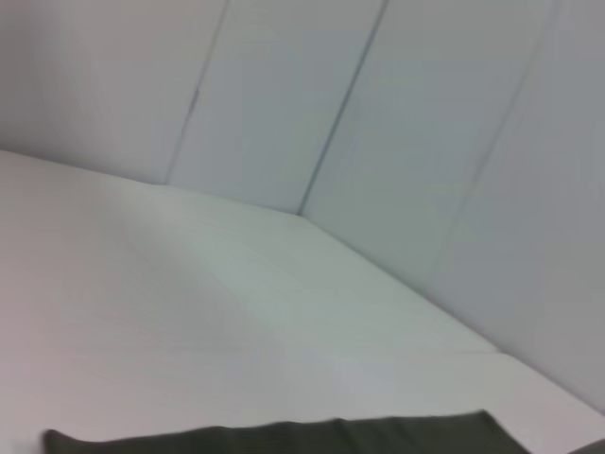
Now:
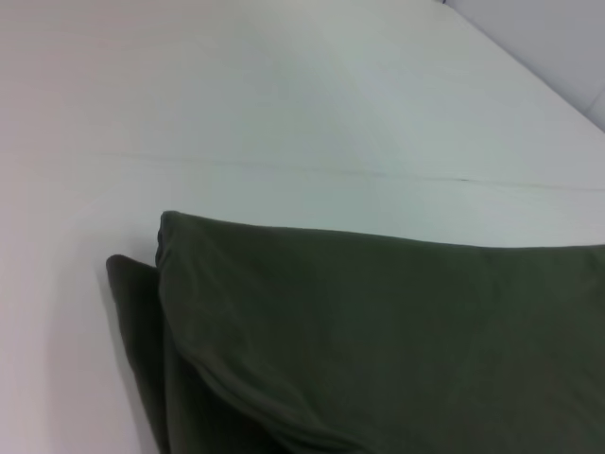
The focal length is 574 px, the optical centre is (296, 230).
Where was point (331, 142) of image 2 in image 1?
[206, 323]
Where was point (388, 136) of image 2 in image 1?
[253, 316]
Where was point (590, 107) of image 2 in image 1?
[419, 286]
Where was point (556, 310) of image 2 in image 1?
[394, 438]
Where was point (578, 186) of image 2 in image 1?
[412, 347]
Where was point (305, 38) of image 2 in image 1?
[182, 246]
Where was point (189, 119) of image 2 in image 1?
[86, 313]
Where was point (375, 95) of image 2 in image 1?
[242, 286]
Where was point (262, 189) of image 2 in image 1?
[149, 361]
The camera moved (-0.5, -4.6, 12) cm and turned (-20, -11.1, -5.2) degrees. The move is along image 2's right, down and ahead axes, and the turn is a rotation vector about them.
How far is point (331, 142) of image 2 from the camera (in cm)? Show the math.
Match in image 1: (206, 323)
Lens distortion: small
With the camera's turn undone = (206, 323) rotated by (20, 11.1, 5.2) degrees = (320, 117)
Shift in y = 117 - 142 = -25 px
Pixels from centre = 117 - 230 = -113 px
Depth = (focal length * move down - pixels from centre * move ahead) / shift = (574 * (-4.6) - (-113) * 12) / (-25) = (-2640.4 - (-1356)) / (-25) = -1284.4 / (-25) = 51.4 cm
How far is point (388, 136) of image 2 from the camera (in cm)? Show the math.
Match in image 1: (253, 316)
Lens distortion: small
With the camera's turn undone = (253, 316) rotated by (20, 11.1, 5.2) degrees = (367, 114)
Shift in y = 114 - 136 = -22 px
Pixels from centre = 114 - 230 = -116 px
Depth = (focal length * move down - pixels from centre * move ahead) / shift = (574 * (-4.6) - (-116) * 12) / (-22) = (-2640.4 - (-1392)) / (-22) = -1248.4 / (-22) = 56.7 cm
